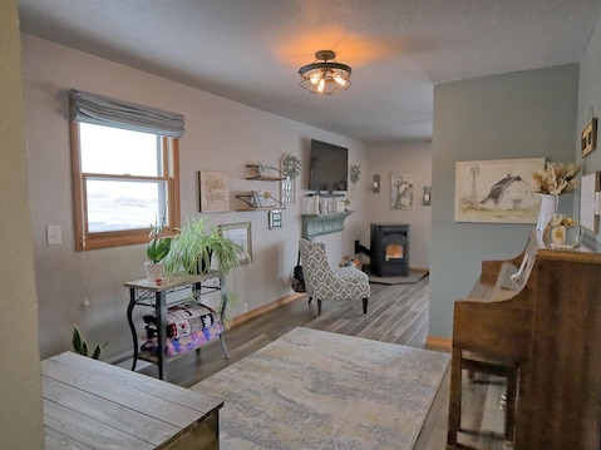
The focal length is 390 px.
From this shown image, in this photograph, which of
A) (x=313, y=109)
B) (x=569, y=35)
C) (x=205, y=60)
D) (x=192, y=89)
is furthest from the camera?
(x=313, y=109)

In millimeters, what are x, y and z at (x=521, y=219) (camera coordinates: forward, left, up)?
(3207, -1896, 43)

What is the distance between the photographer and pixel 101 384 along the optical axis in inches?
64.2

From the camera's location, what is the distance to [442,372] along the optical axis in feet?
9.86

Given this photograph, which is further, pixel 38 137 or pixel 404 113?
pixel 404 113

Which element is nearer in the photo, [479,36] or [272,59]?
[479,36]

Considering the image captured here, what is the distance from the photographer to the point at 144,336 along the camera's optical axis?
3115mm

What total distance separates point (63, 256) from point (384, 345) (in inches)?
107

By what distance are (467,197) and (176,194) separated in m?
2.62

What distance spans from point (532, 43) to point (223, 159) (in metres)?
2.89

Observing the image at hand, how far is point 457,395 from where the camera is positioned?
2050 mm

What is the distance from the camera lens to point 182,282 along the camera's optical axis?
3047 millimetres

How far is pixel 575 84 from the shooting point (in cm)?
291

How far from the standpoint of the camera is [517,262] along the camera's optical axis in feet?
9.00

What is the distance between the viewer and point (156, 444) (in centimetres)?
121

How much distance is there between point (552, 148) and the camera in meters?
3.04

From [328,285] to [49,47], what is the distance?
3336 mm

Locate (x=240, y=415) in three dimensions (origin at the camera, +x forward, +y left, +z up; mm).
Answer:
(2480, 379, -1214)

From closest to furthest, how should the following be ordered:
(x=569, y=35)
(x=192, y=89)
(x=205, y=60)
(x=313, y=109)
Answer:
(x=569, y=35)
(x=205, y=60)
(x=192, y=89)
(x=313, y=109)

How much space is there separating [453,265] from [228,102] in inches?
110

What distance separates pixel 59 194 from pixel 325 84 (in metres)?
2.03

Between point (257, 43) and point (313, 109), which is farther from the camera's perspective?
point (313, 109)

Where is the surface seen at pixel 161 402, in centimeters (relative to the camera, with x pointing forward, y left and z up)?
(145, 51, -66)
